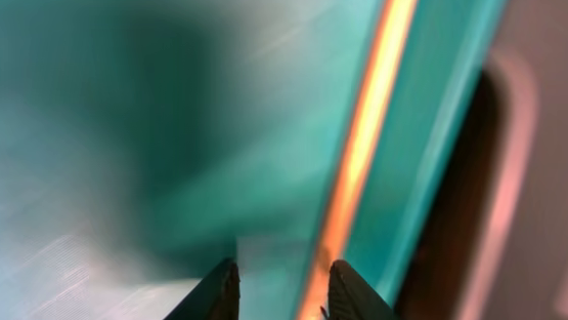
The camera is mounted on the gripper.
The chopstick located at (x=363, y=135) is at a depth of 9.8 centimeters.
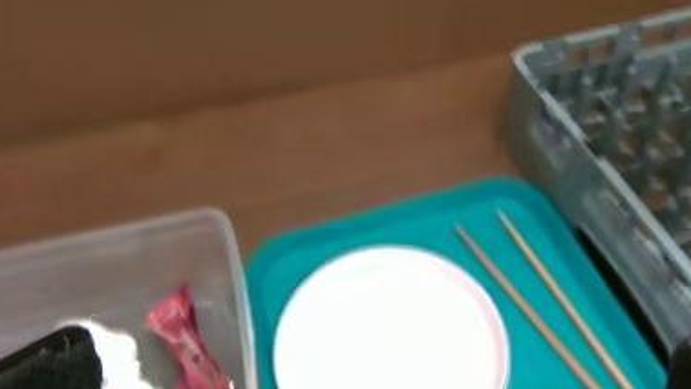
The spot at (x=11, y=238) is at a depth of 60.3 centimeters.
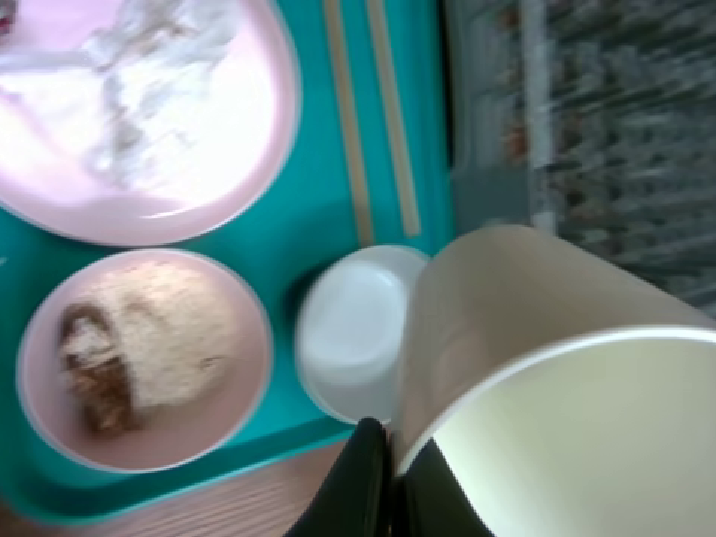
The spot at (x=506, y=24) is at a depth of 30.9 centimeters.
